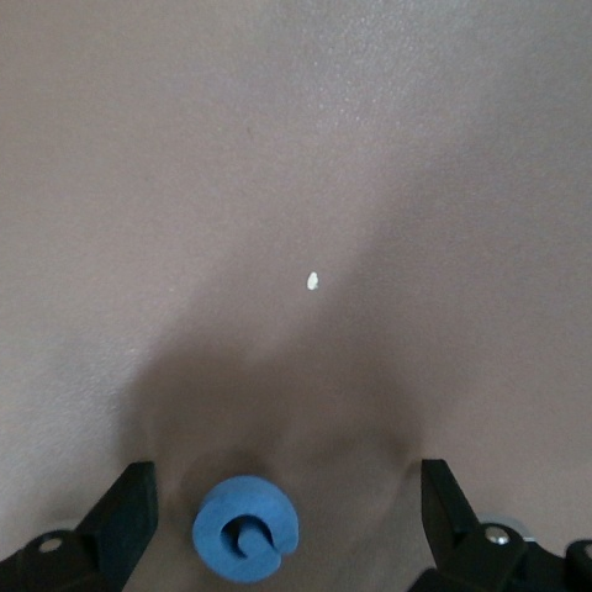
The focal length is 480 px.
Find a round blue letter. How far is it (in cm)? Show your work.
Location: (244, 540)
Edges: (207, 566), (281, 492)
Apparent size = sqrt((281 - 207)^2 + (566 - 492)^2) = 105 px
True size ≈ 3.3 cm
Depth = focal length * true size / apparent size = 480 * 3.3 / 105 = 15.1 cm
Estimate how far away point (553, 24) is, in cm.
13.5
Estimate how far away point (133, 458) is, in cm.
15.4
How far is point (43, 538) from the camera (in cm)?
10.5
